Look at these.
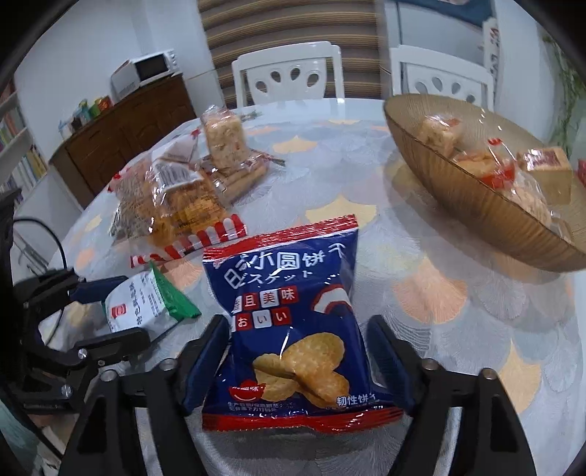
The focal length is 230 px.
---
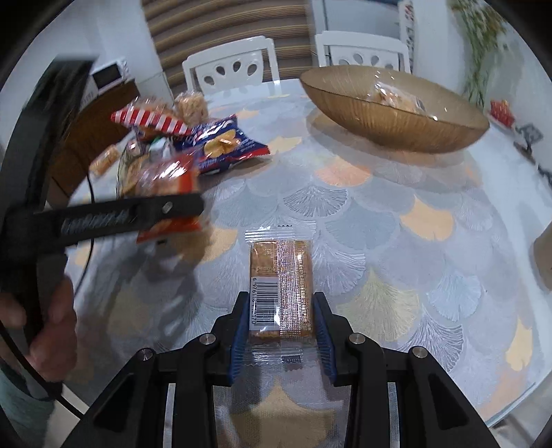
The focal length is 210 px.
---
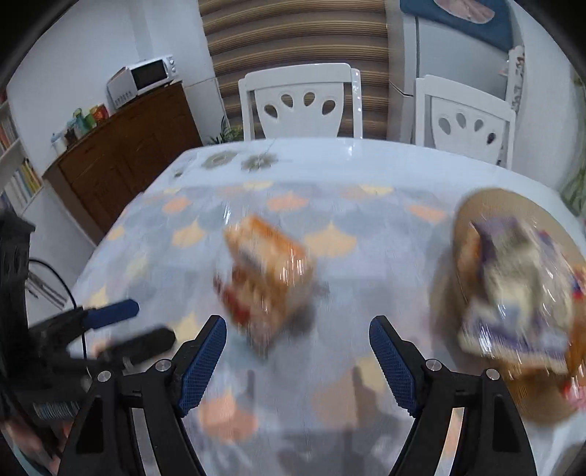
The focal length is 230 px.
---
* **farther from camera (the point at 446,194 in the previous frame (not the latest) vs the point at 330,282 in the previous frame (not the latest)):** point at 446,194 in the previous frame (not the latest)
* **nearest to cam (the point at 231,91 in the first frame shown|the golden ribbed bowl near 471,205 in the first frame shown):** golden ribbed bowl near 471,205 in the first frame shown
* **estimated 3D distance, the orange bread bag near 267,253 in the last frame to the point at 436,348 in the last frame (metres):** 0.17
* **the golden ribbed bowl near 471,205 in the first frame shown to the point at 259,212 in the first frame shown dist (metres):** 0.16
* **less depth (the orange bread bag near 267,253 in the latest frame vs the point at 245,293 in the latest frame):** orange bread bag near 267,253 in the latest frame
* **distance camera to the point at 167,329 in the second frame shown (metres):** 0.13
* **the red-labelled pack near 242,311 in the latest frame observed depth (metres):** 0.18
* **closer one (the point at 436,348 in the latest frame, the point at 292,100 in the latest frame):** point at 436,348 in the latest frame
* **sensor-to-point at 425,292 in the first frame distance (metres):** 0.13
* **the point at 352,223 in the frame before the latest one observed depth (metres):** 0.16
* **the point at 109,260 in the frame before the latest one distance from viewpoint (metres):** 0.18
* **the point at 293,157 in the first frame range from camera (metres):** 0.24
